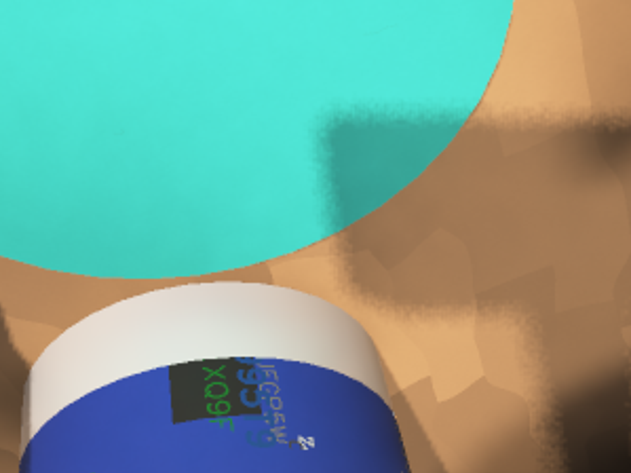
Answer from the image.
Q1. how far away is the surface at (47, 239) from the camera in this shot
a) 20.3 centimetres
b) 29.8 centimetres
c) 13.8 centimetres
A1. c)

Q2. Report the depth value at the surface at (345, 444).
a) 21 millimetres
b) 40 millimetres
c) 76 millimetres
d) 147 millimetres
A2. d)

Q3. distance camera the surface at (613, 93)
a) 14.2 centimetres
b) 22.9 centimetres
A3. a)

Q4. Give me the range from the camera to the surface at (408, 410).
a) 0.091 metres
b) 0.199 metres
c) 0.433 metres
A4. b)

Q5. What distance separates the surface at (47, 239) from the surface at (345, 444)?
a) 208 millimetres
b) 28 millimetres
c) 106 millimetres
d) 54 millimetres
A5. d)

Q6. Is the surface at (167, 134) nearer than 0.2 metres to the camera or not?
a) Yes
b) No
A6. a)

